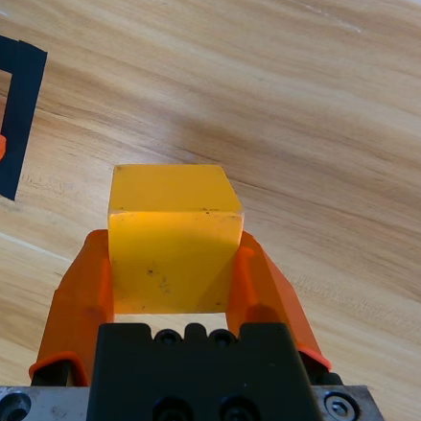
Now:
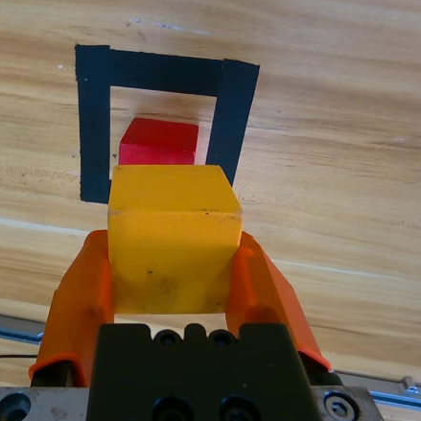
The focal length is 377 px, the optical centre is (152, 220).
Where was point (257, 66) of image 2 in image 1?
[45, 53]
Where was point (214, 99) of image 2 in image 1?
[9, 75]
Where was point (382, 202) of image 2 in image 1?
hidden
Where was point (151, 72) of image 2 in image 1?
out of view
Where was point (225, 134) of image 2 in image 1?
[18, 111]
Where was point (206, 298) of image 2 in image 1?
moved
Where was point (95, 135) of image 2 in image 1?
out of view
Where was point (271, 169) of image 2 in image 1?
[56, 154]
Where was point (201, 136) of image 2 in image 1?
out of view
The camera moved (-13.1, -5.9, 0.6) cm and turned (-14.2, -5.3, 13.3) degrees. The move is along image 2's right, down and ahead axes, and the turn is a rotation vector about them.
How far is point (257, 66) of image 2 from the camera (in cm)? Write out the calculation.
Same point in image 1: (45, 53)
Lens distortion: small
Corrected for the turn = (45, 53) rotated by (14.2, 5.3, -13.3) degrees = (18, -36)
Parallax in x = 18 - 257 = -239 px
Pixels from centre = 18 - 152 = -134 px
Depth = (focal length × move right - pixels from centre × move ahead) / parallax = (377 × (-13.1) - (-134) × 0.6) / (-239) = (-4938.7 - (-80.4)) / (-239) = -4858.3 / (-239) = 20.3 cm
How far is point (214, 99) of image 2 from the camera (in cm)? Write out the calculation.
Same point in image 1: (9, 75)
Lens distortion: small
Corrected for the turn = (9, 75) rotated by (14.2, 5.3, -13.3) degrees = (-11, 1)
Parallax in x = -11 - 214 = -225 px
Pixels from centre = -11 - 152 = -163 px
Depth = (focal length × move right - pixels from centre × move ahead) / parallax = (377 × (-13.1) - (-163) × 0.6) / (-225) = (-4938.7 - (-97.8)) / (-225) = -4840.9 / (-225) = 21.5 cm
